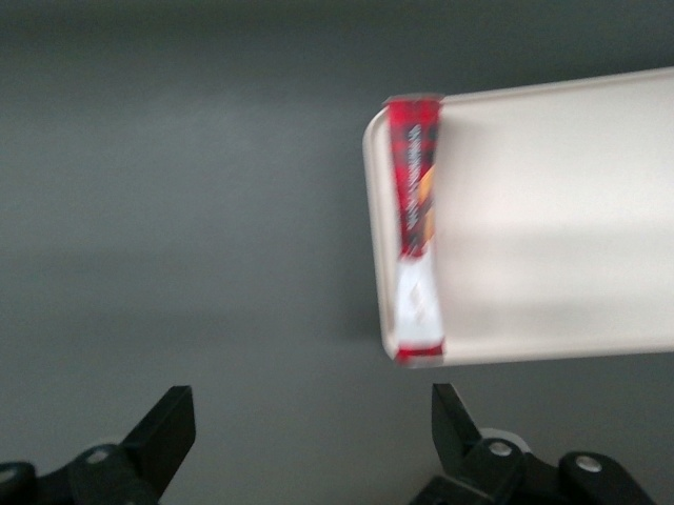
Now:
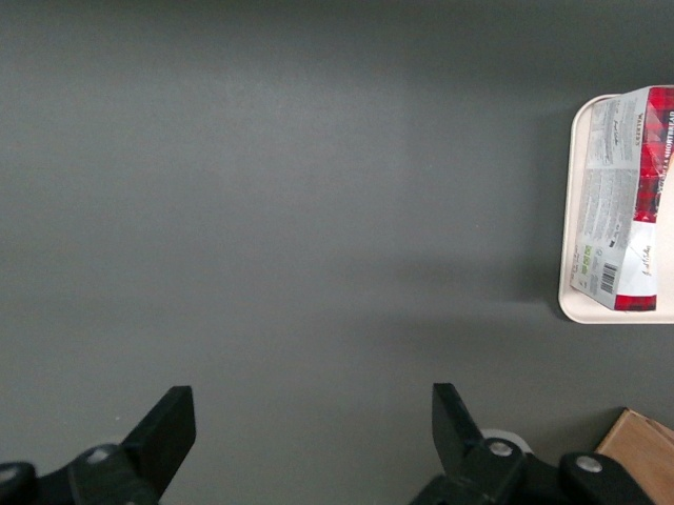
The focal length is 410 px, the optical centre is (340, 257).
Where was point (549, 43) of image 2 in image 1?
[326, 52]
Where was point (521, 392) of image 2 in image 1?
[362, 443]
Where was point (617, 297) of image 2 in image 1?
[396, 347]
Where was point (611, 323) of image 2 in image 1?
[449, 362]
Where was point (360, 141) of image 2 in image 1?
[141, 178]
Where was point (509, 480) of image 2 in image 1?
on the gripper
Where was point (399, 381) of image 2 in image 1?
[229, 436]
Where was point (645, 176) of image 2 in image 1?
[399, 205]
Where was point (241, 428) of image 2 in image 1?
hidden
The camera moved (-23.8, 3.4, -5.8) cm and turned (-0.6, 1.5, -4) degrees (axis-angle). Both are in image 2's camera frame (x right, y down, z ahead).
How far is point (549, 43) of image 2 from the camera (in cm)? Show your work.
In image 1: (326, 52)
Lens distortion: small
With the camera's turn undone = (326, 52) rotated by (0.6, -1.5, 4) degrees = (330, 46)
Parallax in x = 330 - 549 = -219 px
Pixels from centre = 330 - 340 = -10 px
Depth = (focal length * move right - pixels from centre * move ahead) / parallax = (410 * (-23.8) - (-10) * (-5.8)) / (-219) = (-9758 - 58) / (-219) = -9816 / (-219) = 44.8 cm
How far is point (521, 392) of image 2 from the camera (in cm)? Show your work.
In image 1: (362, 443)
Lens distortion: small
With the camera's turn undone = (362, 443) rotated by (0.6, -1.5, 4) degrees = (338, 438)
Parallax in x = 338 - 521 = -183 px
Pixels from centre = 338 - 340 = -2 px
Depth = (focal length * move right - pixels from centre * move ahead) / parallax = (410 * (-23.8) - (-2) * (-5.8)) / (-183) = (-9758 - 11.6) / (-183) = -9769.6 / (-183) = 53.4 cm
